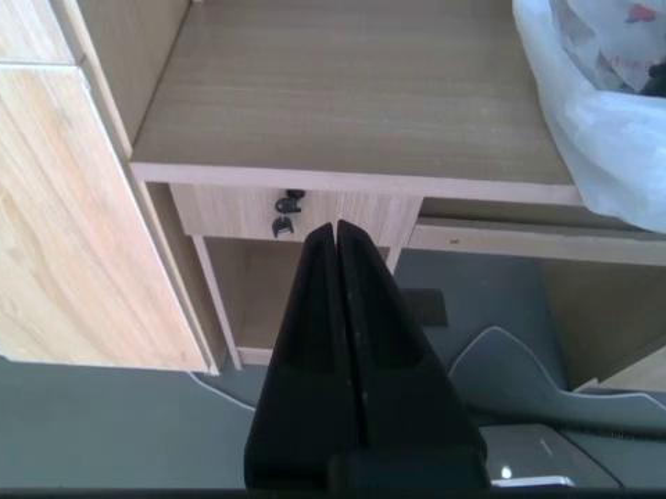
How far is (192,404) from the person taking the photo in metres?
0.975

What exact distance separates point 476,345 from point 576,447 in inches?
10.94

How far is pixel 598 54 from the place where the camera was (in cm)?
57.2

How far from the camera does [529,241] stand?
0.556 m

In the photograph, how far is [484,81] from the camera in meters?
0.550

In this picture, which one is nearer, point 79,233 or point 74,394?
point 79,233

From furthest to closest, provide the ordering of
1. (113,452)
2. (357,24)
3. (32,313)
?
1. (113,452)
2. (32,313)
3. (357,24)

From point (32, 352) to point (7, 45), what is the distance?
722 mm

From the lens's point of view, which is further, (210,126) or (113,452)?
(113,452)

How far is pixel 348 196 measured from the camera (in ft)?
1.614

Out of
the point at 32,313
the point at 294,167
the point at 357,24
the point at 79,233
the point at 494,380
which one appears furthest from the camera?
the point at 494,380

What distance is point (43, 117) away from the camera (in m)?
0.384

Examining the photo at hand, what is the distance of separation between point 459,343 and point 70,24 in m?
1.009

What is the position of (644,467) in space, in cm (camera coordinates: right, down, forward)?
(63.9, 45.2, 98.5)

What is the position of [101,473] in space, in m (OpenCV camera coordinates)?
(-0.478, 0.464, 0.880)

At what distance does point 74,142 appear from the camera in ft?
1.341

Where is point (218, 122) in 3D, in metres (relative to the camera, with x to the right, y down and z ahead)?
(-0.124, -0.136, 0.477)

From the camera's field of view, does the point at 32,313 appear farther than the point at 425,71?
Yes

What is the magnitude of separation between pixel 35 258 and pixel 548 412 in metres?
1.047

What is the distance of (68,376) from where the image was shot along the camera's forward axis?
0.985m

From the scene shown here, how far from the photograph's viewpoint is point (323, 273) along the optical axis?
0.318 ft

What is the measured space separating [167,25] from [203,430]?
2.578 ft

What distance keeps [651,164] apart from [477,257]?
87.2 centimetres
